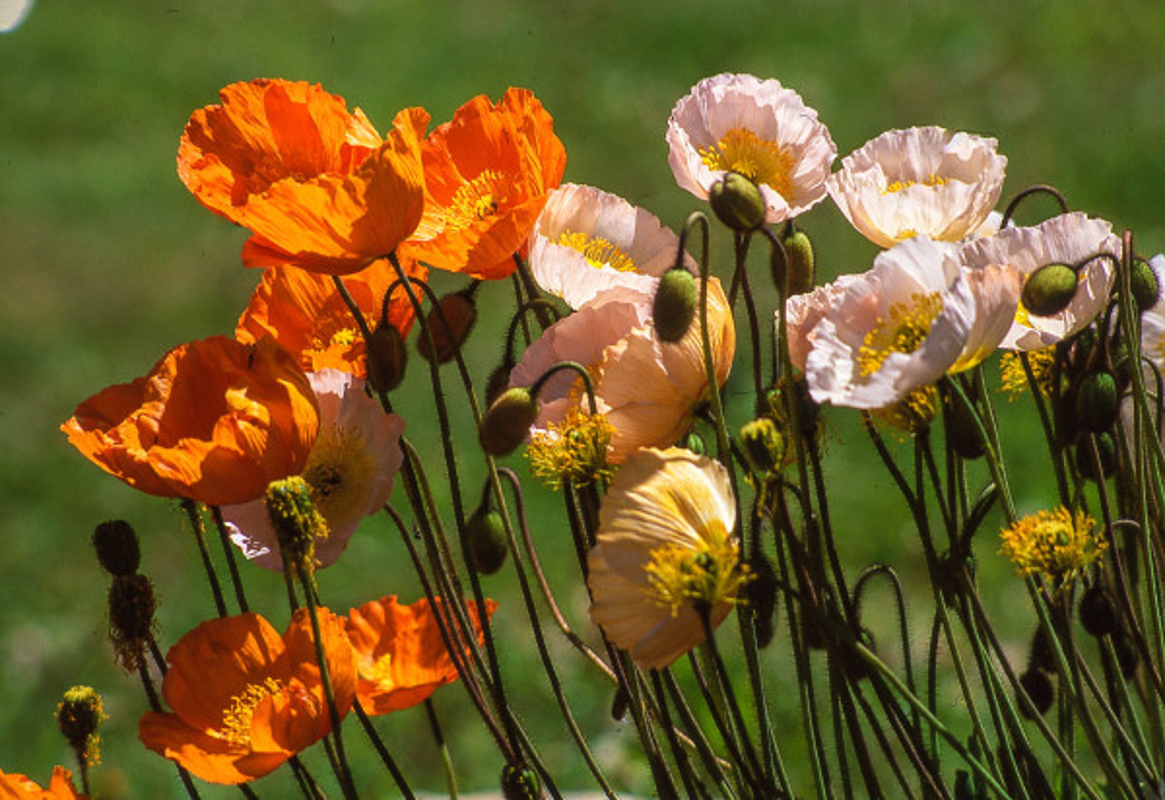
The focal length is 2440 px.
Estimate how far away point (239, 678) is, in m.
0.730
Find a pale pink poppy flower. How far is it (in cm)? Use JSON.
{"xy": [919, 185], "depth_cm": 73.8}
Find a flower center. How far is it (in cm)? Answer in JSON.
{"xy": [698, 571], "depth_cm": 62.4}
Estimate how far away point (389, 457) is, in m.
0.706
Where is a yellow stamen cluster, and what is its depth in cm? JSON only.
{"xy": [1053, 544], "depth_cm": 65.3}
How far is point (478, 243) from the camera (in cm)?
71.3
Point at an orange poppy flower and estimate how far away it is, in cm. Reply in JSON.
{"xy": [202, 422], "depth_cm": 71.5}
